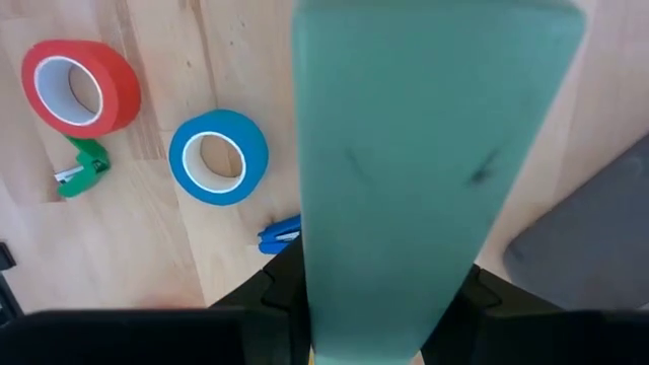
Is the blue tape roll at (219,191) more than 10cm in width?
no
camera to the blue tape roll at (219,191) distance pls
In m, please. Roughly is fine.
approx. 0.22m
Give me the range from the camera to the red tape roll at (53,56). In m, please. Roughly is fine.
approx. 0.19m
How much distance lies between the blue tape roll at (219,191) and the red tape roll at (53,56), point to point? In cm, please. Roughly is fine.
approx. 12cm
